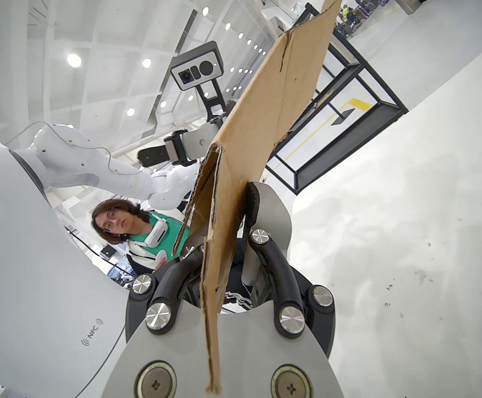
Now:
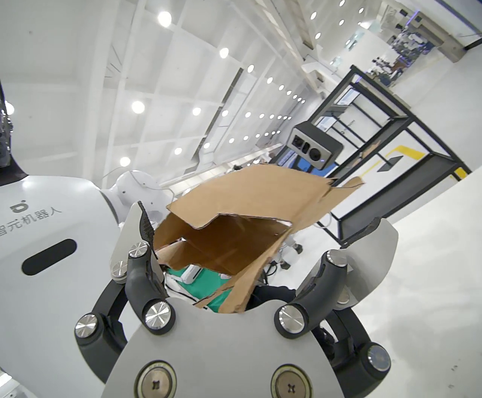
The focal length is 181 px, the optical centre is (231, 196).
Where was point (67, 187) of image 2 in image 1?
out of view
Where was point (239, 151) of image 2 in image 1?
[200, 110]
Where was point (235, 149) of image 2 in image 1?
[196, 108]
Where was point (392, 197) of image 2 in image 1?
[342, 147]
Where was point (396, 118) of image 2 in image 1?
[349, 66]
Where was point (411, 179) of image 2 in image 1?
[359, 129]
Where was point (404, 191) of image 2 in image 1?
[353, 140]
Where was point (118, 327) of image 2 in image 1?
on the gripper
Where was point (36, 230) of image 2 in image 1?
out of view
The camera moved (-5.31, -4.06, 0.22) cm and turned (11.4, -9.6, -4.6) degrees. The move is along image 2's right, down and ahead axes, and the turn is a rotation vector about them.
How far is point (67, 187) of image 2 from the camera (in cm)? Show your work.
Match in image 1: out of view, so can't triangulate
Depth ≈ 31.3 cm
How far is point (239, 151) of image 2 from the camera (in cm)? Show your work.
Match in image 1: (200, 110)
Lens distortion: small
Without the rotation = (200, 110) rotated by (-11.4, 9.6, 4.6) degrees = (237, 151)
Parallax in x = 237 - 239 = -2 px, too small to triangulate
Depth ≈ 606.0 cm
